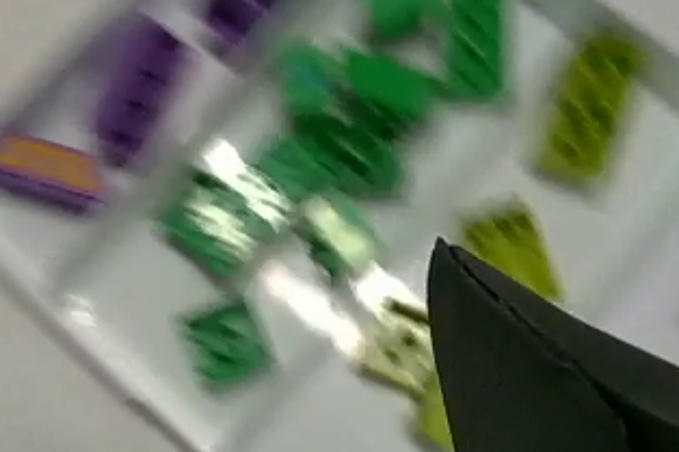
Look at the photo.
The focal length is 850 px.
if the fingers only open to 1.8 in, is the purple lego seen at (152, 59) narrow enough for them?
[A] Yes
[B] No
A
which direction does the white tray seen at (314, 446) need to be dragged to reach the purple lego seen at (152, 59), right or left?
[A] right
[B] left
B
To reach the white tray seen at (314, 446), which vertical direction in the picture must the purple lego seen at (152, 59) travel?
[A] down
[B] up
A
